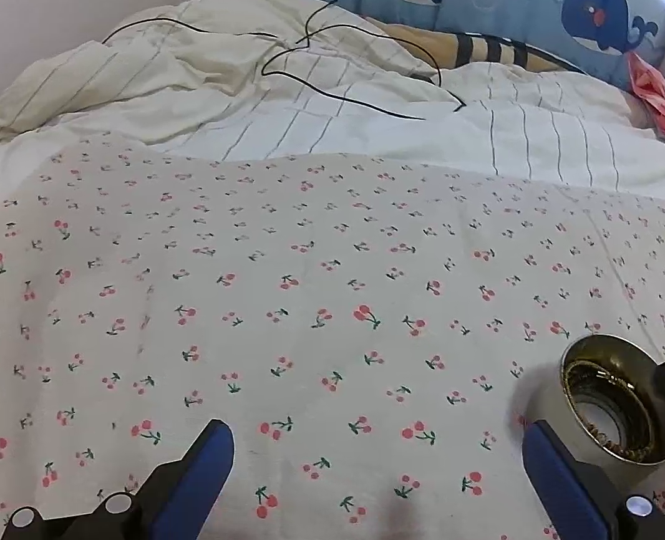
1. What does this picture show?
A robot gripper's view of a bed with a cherry-patterned sheet, a metal container and rumpled striped bedding behind.
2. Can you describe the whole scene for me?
A pale sheet printed with small red cherries is spread across a bed, with a shiny metal container standing on it at the right. Behind it are rumpled white striped bedding, a thin black cable and blue fabric with a whale on it. Two dark gripper fingers reach in from the bottom corners.
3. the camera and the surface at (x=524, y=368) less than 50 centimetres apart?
yes
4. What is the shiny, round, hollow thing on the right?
A metal cup or container
